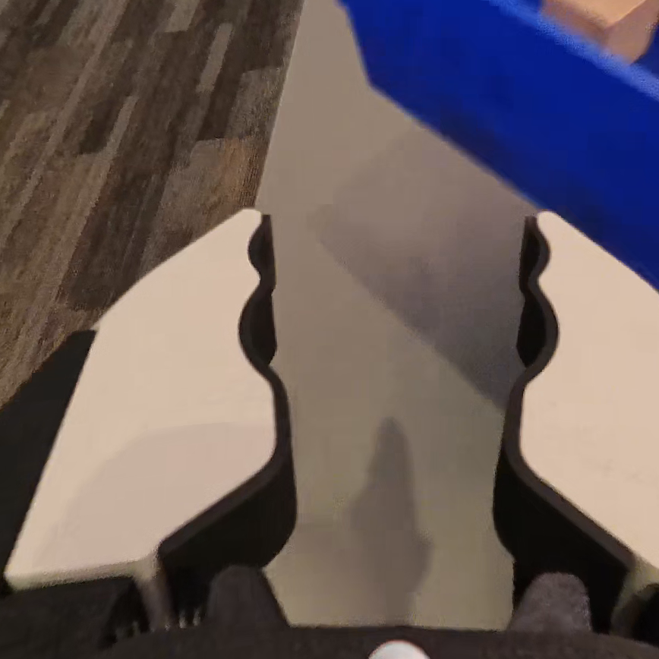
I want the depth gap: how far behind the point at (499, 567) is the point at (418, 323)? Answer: About 8 centimetres.
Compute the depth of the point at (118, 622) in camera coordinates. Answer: About 6 centimetres.
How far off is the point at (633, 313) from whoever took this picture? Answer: About 9 centimetres.
